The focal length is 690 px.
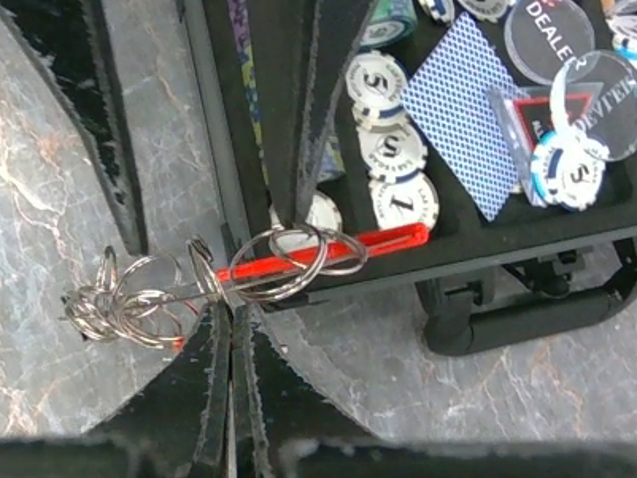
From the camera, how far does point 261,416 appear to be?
85mm

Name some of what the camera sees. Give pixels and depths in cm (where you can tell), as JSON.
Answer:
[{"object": "open black case", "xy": [602, 223], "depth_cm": 37.4}, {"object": "keyring", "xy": [293, 259]}, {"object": "blue card deck", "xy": [478, 108], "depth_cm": 35.4}]

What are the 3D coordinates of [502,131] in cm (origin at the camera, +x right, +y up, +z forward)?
(9.3, 5.5, 36.3)

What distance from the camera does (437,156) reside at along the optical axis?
0.358m

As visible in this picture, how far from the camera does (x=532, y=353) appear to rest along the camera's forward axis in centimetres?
42.1

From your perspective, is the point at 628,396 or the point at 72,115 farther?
the point at 628,396

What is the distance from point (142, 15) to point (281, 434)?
1.109 feet

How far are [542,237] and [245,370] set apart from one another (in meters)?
0.288

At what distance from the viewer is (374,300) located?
0.394 meters

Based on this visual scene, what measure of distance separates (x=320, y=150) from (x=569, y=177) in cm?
26.6

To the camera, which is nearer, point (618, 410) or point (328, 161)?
point (328, 161)

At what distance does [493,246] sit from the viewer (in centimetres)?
35.3

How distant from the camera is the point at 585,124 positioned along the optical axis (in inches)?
14.45

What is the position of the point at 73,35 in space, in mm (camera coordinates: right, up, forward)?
(-38, 32, 103)

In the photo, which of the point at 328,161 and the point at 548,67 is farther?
the point at 548,67

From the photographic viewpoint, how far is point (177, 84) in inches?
14.65

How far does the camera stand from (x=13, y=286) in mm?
336

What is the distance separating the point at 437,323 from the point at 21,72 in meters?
0.255
